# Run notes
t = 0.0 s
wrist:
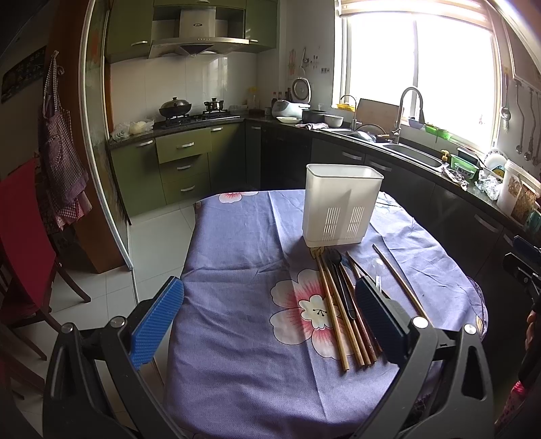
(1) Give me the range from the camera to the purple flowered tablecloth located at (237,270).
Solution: 36.7 cm
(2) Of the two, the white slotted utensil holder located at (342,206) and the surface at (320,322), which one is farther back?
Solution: the white slotted utensil holder located at (342,206)
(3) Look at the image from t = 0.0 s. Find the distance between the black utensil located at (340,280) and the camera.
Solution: 34.3 cm
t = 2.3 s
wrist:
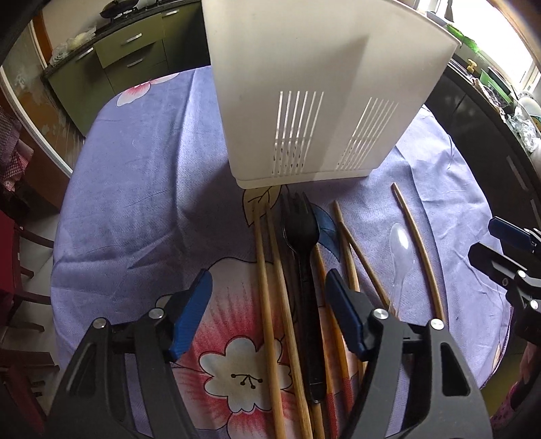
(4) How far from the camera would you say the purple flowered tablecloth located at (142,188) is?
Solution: 17.5 cm
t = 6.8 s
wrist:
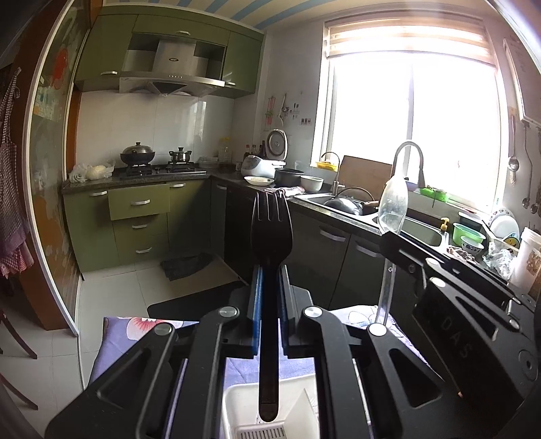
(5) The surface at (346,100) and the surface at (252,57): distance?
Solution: 109.9 cm
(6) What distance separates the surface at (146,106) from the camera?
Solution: 153.7 cm
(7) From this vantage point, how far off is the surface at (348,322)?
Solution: 39.2 cm
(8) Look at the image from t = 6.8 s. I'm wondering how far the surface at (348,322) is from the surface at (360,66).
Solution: 174.5 cm
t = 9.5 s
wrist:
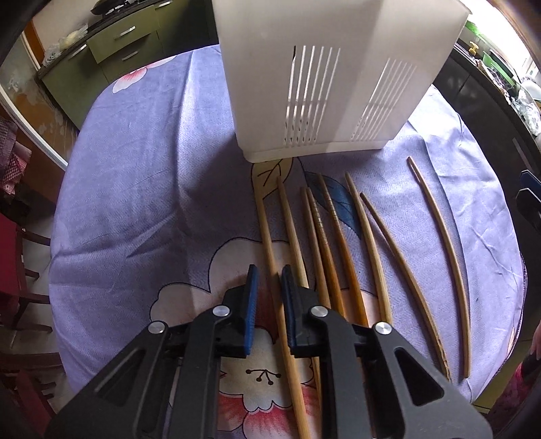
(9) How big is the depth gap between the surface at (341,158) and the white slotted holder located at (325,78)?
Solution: 7.4 cm
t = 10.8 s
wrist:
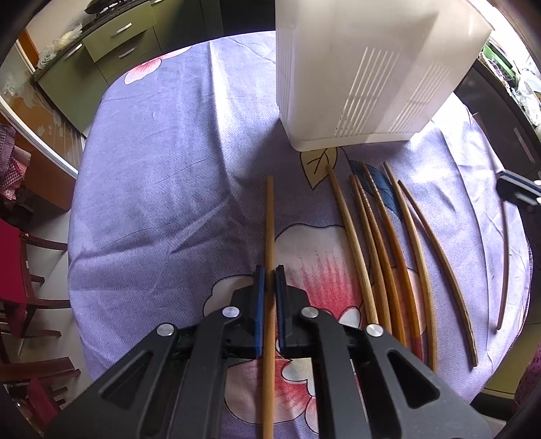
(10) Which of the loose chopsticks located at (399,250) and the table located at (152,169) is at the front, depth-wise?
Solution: the loose chopsticks
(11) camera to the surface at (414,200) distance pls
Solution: 14.1 cm
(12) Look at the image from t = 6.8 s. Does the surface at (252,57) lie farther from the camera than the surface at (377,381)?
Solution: yes
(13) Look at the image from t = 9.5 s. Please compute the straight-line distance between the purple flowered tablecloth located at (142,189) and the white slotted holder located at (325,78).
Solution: 15.7 cm
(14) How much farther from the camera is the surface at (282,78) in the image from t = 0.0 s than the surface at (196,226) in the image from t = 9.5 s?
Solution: 174.1 cm
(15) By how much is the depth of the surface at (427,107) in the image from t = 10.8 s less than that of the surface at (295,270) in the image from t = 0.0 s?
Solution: 25.7 cm
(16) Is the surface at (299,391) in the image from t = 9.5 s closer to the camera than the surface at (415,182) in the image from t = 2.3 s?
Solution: yes
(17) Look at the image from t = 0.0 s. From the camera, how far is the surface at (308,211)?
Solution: 38.4 cm
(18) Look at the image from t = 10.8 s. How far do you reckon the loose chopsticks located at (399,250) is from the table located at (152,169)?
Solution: 20.7 cm
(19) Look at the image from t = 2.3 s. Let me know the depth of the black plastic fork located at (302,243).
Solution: 14.8 cm
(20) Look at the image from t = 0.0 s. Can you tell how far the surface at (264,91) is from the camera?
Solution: 212.9 cm
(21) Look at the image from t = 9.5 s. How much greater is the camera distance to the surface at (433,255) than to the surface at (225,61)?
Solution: 5.9 cm
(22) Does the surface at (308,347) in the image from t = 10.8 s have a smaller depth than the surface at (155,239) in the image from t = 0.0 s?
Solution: yes
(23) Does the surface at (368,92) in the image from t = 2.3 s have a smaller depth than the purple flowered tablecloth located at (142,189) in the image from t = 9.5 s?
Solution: yes
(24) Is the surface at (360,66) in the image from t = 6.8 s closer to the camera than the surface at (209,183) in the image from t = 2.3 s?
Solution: no
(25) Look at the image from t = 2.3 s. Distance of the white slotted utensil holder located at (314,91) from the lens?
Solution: 8.9 cm
